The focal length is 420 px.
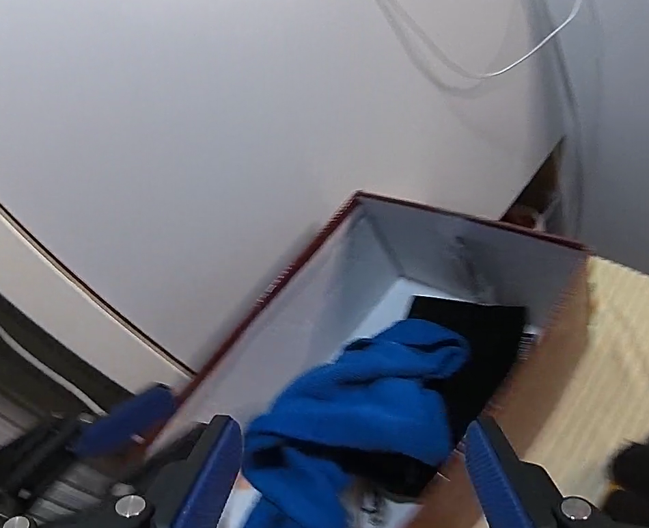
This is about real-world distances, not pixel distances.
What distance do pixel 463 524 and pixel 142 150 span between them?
298mm

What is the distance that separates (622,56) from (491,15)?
7.77 inches

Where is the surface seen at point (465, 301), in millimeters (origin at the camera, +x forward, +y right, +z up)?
(328, 114, -29)

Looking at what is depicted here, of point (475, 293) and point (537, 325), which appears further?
point (475, 293)

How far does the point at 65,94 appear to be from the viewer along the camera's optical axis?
8.23 inches

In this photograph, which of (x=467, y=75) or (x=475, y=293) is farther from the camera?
(x=467, y=75)

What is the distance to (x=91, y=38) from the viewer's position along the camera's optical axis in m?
0.21

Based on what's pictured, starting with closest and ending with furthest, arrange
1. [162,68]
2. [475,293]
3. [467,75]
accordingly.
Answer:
[162,68] → [475,293] → [467,75]

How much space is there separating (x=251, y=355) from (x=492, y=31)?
1.415 ft

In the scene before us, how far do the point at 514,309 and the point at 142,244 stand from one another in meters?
0.26

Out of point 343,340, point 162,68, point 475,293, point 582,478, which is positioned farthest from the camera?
point 343,340

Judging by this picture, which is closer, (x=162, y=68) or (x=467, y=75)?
(x=162, y=68)

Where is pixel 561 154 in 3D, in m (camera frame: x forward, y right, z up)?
(0.609, 0.389, 0.193)

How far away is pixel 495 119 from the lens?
460mm

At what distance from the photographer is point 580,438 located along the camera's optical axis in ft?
0.69

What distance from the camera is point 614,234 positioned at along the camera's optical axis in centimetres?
63.1

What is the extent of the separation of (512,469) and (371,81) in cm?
33.3

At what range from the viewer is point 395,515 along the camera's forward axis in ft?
0.73

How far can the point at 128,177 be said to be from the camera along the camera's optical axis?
0.831 feet

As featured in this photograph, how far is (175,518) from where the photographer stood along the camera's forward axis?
0.07m

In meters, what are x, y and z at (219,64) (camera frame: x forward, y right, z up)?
(0.264, -0.073, 0.139)

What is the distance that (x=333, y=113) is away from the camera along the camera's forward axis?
1.093ft

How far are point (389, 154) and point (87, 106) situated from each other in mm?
263
